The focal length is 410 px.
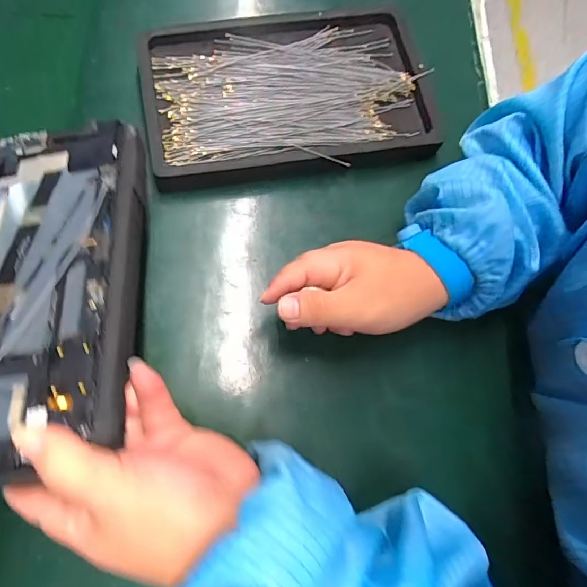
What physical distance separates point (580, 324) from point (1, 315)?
1.069 feet

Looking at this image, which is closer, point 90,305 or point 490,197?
point 90,305

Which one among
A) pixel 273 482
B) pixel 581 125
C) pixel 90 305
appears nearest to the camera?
pixel 273 482

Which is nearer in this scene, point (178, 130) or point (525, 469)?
point (525, 469)

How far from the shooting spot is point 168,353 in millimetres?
296

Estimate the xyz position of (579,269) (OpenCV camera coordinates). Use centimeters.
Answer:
(15.7, -1.1, 26.2)

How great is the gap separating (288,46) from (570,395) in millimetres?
354

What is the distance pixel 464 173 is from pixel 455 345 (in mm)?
121

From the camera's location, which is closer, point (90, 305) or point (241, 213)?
point (90, 305)

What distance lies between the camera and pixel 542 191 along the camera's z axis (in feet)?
0.97

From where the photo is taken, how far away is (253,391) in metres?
0.30

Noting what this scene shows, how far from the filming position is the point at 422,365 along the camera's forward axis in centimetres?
32.1

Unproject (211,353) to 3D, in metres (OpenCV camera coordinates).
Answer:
(-0.064, 0.047, 0.303)

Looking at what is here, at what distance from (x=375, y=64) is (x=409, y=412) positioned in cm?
30.5

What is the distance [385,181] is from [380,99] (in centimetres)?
7.2

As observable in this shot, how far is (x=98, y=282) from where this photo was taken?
0.22 metres

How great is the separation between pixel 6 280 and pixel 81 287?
53 mm

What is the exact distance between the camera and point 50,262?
0.742 feet

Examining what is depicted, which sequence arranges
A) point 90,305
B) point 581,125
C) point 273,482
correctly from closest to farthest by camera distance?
point 273,482 < point 90,305 < point 581,125

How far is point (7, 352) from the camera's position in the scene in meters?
0.19

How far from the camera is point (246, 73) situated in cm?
37.4

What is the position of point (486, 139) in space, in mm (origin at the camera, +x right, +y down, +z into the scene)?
(131, -105, 324)

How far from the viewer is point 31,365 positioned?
190 millimetres
